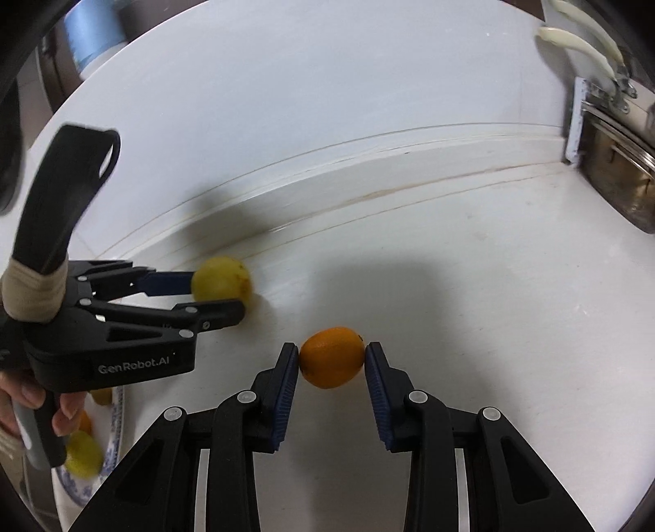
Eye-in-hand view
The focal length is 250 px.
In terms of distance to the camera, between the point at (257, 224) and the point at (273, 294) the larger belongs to the point at (257, 224).
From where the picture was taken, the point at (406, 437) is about 0.07 m away.
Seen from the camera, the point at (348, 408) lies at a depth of 0.14 m.
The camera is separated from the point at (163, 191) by 0.21 m.
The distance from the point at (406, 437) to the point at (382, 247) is 0.17 m.
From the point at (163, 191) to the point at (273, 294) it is 0.16 m.
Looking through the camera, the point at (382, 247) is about 0.21 m away.
